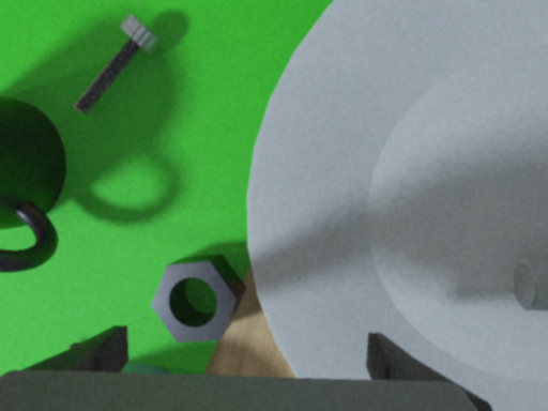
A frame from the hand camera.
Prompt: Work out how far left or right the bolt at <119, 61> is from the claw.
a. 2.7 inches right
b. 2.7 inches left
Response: b. 2.7 inches left

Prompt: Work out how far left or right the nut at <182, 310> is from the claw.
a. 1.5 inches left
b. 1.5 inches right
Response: a. 1.5 inches left

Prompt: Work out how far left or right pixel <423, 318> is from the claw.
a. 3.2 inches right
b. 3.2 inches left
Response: a. 3.2 inches right

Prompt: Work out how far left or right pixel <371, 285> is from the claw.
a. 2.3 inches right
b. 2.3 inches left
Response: a. 2.3 inches right

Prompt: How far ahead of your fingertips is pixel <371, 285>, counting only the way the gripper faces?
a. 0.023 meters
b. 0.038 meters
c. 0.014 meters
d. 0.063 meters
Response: b. 0.038 meters

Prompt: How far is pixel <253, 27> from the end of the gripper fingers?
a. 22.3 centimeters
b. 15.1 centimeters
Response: b. 15.1 centimeters

